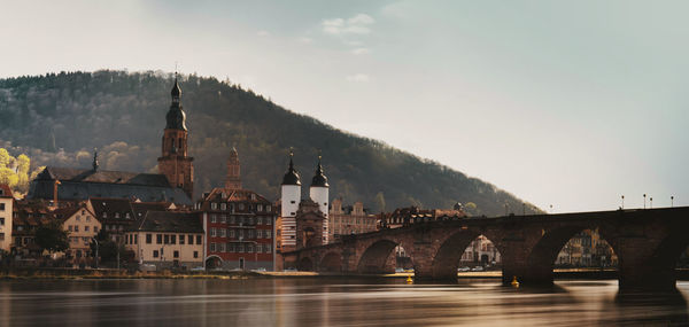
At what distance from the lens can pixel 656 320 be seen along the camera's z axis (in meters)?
50.7

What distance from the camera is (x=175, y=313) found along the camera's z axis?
5334 centimetres

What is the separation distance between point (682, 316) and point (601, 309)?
24.7 feet

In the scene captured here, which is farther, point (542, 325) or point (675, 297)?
point (675, 297)

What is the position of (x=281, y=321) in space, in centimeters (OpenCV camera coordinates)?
(-336, 850, 4859)

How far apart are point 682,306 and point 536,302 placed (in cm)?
1062

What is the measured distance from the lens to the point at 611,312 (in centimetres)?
5734

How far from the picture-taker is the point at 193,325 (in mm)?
45812

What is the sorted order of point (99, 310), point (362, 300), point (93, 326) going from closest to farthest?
point (93, 326), point (99, 310), point (362, 300)

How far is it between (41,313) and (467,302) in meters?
30.6

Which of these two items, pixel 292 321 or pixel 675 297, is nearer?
pixel 292 321

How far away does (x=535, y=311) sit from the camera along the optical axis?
5778 cm

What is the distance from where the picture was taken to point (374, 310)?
57219 mm

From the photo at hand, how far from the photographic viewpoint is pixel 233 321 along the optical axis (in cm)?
4797

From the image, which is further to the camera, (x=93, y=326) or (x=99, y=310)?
(x=99, y=310)

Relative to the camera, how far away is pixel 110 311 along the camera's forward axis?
180 feet

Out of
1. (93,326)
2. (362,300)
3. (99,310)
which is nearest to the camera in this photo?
(93,326)

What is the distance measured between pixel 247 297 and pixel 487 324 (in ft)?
96.5

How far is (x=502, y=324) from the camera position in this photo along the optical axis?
158 ft

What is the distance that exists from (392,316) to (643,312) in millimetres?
16572

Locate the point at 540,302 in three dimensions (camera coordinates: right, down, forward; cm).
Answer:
(1475, 1047, 6825)

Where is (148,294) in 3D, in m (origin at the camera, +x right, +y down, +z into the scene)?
(-16.38, 10.96, 75.81)

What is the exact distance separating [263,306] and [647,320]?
24.6 metres
